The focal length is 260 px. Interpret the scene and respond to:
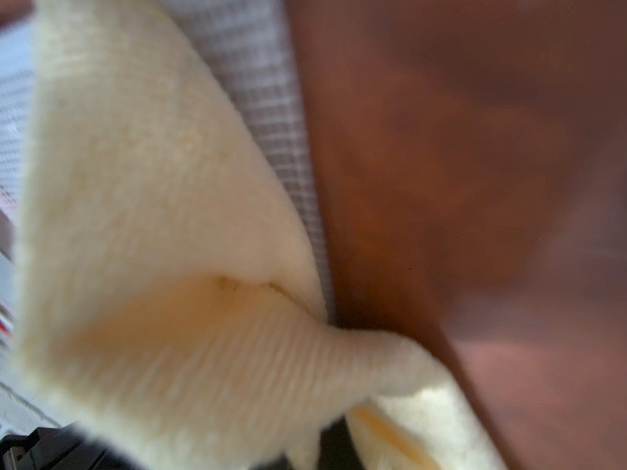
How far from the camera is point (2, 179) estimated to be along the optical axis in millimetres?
132

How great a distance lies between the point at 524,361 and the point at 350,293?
0.048 metres

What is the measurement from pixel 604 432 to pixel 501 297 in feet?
0.166

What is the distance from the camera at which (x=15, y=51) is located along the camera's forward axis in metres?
0.079

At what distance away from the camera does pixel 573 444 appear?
0.261ft

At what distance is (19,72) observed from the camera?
0.083 meters

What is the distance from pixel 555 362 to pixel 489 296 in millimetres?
24

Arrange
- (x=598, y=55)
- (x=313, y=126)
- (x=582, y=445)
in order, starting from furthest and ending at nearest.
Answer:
(x=582, y=445) > (x=313, y=126) > (x=598, y=55)

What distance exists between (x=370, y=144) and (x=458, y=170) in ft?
0.059

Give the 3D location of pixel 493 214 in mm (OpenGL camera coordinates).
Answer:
(36, 4, -53)

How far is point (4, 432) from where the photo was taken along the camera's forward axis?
1.841 ft

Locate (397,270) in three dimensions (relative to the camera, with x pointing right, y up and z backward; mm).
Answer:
(22, -9, -70)

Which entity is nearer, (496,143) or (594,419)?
(496,143)

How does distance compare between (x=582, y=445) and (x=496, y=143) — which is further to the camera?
(x=582, y=445)

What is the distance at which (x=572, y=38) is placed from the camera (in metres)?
0.037

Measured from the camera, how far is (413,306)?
0.246 feet

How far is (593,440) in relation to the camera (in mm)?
75

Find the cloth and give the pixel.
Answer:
[159,212]
